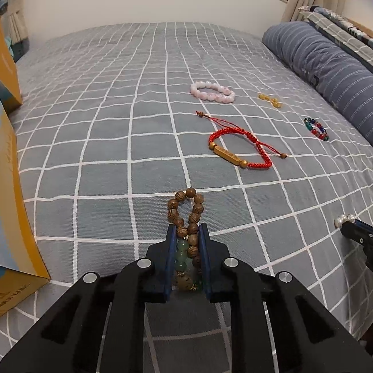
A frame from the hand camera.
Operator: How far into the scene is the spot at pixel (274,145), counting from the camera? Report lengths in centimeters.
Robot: 20.0 cm
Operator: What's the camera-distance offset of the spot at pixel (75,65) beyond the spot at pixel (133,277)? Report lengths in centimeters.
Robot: 29.7 cm
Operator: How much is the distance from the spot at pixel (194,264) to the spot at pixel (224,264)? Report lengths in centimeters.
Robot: 3.9 cm
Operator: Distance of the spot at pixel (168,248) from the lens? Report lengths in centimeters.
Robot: 8.7 cm
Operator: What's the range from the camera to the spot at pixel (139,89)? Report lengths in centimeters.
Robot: 24.8 cm
